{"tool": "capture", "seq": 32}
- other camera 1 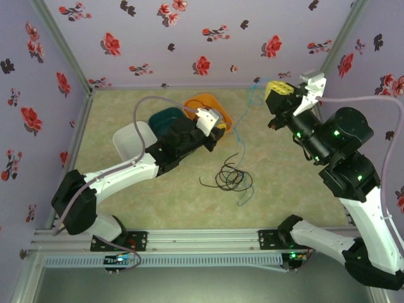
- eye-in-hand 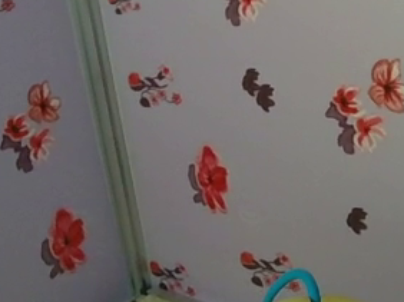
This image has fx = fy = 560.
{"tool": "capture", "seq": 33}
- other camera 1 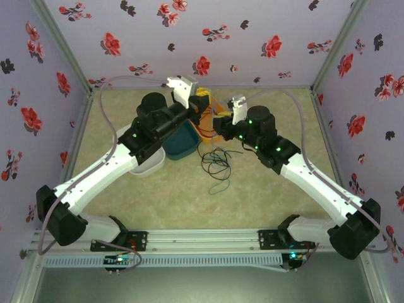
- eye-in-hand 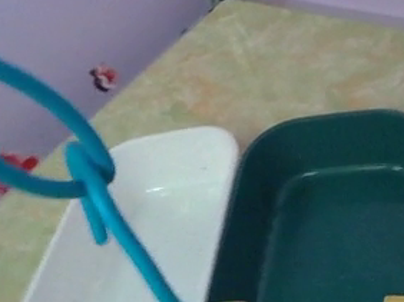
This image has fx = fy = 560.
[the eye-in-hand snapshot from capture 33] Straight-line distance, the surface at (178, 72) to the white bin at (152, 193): 21.3 cm.
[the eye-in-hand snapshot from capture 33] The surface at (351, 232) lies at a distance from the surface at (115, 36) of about 49.7 cm.
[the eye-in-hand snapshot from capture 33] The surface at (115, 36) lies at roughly 82.4 cm from the camera.
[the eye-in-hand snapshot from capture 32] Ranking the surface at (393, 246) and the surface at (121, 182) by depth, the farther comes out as the surface at (121, 182).
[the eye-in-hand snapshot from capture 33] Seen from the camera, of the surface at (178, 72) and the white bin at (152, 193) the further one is the surface at (178, 72).
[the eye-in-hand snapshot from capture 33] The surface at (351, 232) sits 46.2 cm from the camera.
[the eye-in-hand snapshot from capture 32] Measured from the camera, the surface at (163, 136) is 97.0 cm away.
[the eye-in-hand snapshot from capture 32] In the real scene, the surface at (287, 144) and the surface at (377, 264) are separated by 21.2 cm, point to point.
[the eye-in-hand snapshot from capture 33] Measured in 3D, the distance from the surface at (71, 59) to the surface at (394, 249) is 52.9 cm.
